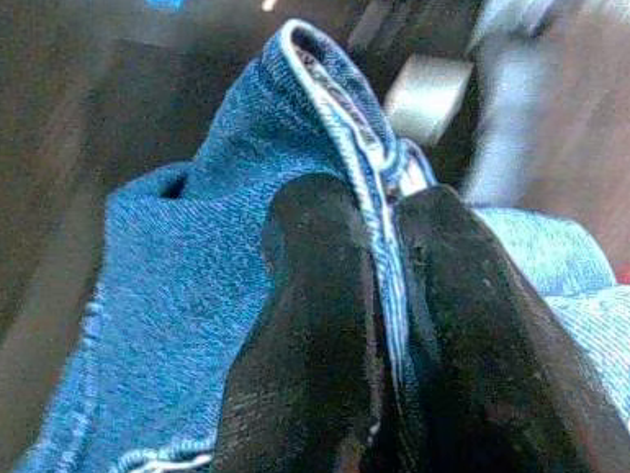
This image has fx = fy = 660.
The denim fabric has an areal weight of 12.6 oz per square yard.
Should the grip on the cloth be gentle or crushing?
Gentle

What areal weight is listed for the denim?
The denim is listed at 12.6 oz per square yard.

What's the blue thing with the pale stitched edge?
It's a piece of denim fabric, likely part of a garment.

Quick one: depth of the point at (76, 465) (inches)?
Approximately 4.2 inches

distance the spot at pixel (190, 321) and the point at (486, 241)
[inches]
Approximately 2.4 inches

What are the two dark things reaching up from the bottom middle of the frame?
They're the black fingers of the gripper.

